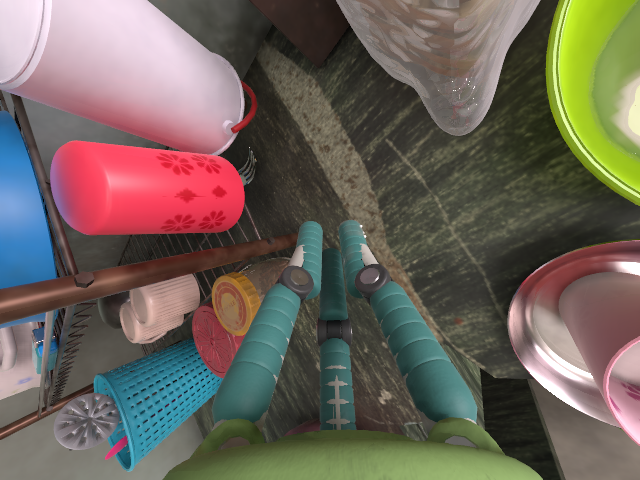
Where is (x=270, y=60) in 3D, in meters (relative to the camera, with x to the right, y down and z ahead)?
(-0.061, -0.221, 0.279)

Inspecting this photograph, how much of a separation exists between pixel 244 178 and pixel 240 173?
10 millimetres

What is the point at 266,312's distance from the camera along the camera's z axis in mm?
74

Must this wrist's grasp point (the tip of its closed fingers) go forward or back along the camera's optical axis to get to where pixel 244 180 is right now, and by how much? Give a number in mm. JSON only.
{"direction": "forward", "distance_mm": 200}

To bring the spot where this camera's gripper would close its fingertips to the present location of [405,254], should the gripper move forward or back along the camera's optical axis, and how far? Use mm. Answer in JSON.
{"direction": "forward", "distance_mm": 96}

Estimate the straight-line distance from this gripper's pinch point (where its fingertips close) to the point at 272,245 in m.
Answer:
0.12

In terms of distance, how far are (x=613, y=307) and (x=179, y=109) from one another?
259mm

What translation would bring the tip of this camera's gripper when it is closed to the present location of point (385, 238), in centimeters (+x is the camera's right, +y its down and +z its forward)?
(6.1, -0.7, 10.4)

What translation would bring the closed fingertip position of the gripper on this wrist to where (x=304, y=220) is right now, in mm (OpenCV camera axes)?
(-26, -30, 156)

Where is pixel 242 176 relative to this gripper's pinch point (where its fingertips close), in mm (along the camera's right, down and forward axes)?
(-120, -99, 201)

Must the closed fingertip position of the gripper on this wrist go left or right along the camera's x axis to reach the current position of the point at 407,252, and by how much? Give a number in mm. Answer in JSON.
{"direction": "right", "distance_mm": 80}

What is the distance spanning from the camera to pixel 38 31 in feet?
0.28

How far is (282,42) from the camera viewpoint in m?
0.27

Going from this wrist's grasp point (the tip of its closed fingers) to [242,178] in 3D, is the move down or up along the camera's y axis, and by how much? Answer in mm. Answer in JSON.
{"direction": "up", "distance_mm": 96}

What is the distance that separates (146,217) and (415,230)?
0.685ft

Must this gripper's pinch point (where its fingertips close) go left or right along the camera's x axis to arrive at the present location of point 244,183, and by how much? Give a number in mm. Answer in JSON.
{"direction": "left", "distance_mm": 116}

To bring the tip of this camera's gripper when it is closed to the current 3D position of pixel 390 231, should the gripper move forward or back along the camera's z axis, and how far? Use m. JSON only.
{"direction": "forward", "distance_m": 0.100}

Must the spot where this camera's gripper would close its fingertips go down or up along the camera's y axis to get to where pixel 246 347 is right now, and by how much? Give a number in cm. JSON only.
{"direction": "down", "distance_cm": 2.5}

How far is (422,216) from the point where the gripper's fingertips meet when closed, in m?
0.12

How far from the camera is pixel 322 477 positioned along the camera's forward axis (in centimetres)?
2.8
